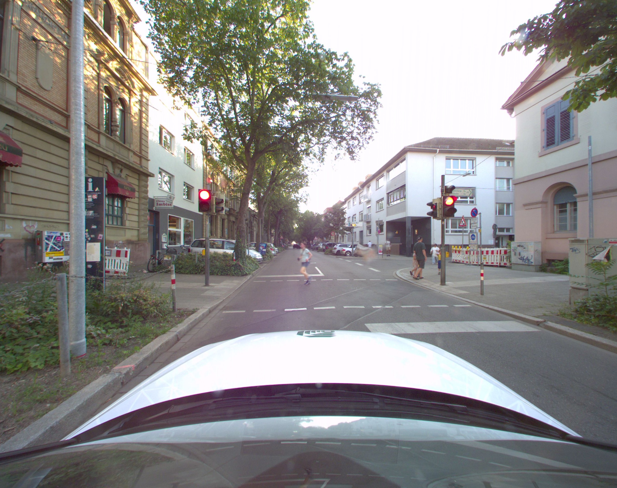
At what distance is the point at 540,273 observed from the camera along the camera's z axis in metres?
9.83

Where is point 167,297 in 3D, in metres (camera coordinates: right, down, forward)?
(-2.76, 1.04, 4.39)

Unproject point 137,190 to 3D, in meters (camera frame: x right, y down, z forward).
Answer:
(-9.47, -2.80, 12.45)

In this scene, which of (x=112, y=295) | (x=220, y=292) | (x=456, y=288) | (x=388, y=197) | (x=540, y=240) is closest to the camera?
(x=112, y=295)

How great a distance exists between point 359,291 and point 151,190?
45.3 feet

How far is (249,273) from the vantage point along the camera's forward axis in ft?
34.6

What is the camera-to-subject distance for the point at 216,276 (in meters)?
9.64

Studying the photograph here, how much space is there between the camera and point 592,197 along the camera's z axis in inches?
353

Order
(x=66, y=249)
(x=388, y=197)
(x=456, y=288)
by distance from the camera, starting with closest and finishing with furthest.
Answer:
(x=456, y=288) < (x=66, y=249) < (x=388, y=197)

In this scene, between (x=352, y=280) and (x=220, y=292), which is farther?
(x=352, y=280)

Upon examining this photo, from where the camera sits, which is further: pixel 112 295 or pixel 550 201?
pixel 550 201

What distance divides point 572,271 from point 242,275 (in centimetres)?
1026

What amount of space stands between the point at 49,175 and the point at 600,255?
50.8 ft

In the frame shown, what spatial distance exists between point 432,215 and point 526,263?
260 inches

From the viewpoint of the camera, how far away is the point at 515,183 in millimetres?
12079

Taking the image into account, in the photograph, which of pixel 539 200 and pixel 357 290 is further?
pixel 539 200

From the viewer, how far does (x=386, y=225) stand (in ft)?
93.5

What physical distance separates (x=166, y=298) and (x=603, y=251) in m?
8.68

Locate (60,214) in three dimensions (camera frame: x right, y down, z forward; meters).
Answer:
(-9.12, -1.00, 8.35)

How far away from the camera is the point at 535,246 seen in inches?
422

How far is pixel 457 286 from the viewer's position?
7.89 meters

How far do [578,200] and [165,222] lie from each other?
21491 mm

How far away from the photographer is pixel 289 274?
35.3 feet
